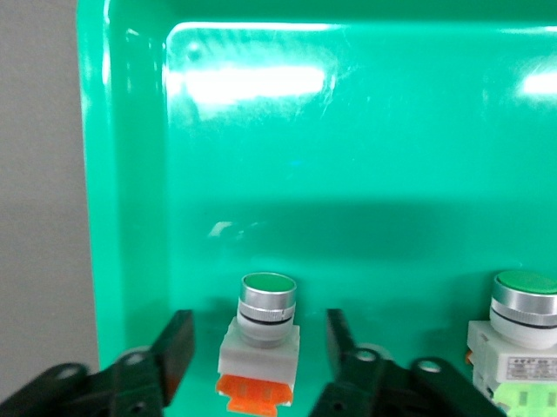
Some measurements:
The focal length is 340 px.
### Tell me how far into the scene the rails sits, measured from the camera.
I don't see the rails anywhere in the frame.

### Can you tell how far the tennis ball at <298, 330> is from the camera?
This image doesn't seem to have a tennis ball in it.

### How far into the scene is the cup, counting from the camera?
I can't find the cup in this picture.

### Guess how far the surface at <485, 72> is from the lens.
Close to 6.0 in.

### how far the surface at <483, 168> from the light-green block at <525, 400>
Best guess: 4.2 in.

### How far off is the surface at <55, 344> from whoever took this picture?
That's 7.8 in.

